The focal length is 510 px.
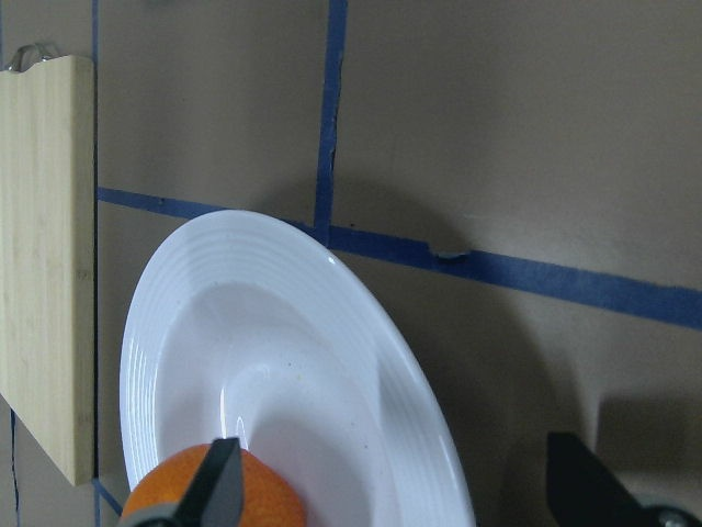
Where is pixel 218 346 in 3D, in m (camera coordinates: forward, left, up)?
(0.245, 0.065, -0.040)

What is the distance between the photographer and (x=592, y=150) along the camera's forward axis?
142mm

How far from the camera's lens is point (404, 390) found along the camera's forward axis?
145 mm

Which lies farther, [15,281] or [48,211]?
[15,281]

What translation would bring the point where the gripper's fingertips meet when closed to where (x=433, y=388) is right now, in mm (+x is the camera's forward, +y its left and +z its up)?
(21, -17, 14)

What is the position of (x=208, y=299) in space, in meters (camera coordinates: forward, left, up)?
(0.228, 0.064, -0.016)

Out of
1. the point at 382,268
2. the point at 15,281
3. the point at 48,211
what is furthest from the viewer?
the point at 15,281

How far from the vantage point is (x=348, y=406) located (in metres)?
0.20

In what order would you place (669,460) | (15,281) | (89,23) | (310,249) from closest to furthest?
(669,460)
(310,249)
(89,23)
(15,281)

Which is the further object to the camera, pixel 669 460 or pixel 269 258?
pixel 269 258

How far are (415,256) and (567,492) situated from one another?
0.285 feet

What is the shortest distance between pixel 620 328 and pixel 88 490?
0.44 metres

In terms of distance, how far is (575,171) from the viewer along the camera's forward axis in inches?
5.72

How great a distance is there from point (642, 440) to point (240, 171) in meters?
0.20

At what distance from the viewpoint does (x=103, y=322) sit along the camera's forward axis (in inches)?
14.78

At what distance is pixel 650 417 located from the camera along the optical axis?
0.446 feet

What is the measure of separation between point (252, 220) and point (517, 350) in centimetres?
10.2

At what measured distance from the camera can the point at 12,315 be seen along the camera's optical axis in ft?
1.61

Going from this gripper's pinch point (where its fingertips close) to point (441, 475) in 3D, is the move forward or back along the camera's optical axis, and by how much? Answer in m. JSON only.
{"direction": "back", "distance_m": 0.022}

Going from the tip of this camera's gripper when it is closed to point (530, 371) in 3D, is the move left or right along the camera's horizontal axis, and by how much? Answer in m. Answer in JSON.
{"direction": "right", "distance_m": 0.043}

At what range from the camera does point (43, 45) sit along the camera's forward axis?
0.42m

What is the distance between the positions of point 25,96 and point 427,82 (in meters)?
0.39

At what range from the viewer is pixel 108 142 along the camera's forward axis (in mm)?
348

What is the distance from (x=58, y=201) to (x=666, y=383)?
15.79 inches

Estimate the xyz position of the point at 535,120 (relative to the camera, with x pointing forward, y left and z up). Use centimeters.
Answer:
(15.2, -5.4, 4.3)

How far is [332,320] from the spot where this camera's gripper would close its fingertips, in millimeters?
44
